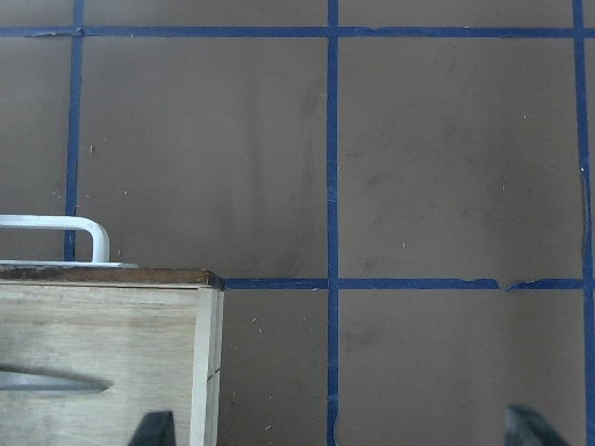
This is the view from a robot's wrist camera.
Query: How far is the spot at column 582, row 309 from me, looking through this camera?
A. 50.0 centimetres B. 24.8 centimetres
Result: A
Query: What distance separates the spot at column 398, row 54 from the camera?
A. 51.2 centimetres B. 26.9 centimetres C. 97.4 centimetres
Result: A
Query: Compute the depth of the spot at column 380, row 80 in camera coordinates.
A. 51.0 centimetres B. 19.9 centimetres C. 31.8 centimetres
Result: A
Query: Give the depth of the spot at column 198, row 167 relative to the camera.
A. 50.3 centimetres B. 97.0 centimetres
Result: A
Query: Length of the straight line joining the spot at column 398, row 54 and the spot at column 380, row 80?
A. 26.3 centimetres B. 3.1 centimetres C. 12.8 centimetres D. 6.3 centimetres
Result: B
